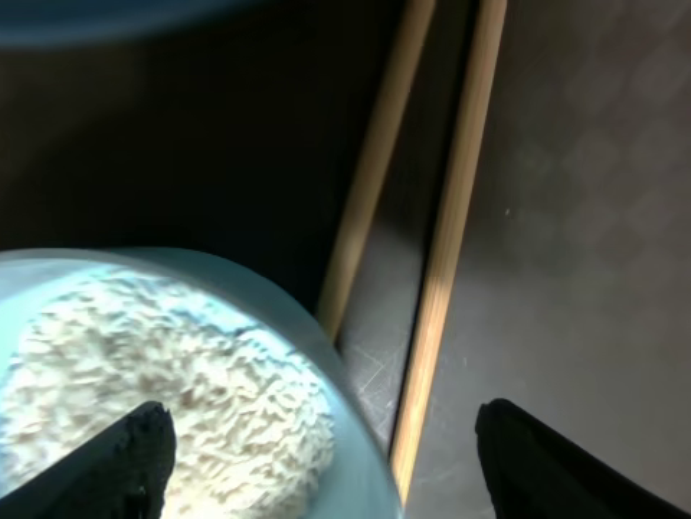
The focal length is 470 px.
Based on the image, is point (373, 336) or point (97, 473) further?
point (373, 336)

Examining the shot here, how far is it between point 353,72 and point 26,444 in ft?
0.44

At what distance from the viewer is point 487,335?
14.3 cm

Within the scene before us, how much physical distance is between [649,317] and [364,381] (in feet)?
0.29

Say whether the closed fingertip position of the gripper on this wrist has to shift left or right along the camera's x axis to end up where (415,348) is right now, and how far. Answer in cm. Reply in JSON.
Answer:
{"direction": "right", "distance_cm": 2.7}

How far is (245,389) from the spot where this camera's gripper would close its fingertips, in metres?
0.04

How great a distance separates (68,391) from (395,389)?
0.10 metres

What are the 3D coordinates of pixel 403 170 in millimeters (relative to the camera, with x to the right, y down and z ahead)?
(15, -24, 126)

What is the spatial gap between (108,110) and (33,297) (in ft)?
0.17

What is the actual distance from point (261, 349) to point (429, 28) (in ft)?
0.30

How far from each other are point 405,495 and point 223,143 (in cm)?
12.6

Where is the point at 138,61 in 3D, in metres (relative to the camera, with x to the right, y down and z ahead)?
(-0.052, -0.050, 0.114)

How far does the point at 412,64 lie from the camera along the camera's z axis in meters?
0.12

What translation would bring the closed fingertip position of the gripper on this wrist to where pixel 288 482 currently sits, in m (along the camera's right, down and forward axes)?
(-0.011, 0.031, 0.041)

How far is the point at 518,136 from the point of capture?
0.13 m

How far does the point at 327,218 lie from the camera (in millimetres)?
129

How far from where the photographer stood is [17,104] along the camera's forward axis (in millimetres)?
115

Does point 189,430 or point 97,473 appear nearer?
point 97,473

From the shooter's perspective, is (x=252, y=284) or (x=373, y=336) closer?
(x=252, y=284)

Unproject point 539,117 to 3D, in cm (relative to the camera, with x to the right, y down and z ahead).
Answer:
(5.1, -3.7, 12.5)

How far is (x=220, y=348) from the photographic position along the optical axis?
0.411 ft

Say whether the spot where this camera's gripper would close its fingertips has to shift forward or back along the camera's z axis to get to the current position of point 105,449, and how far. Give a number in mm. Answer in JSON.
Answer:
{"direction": "back", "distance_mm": 26}

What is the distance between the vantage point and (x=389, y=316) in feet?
0.46

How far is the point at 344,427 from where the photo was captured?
0.13m

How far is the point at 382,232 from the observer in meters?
0.13
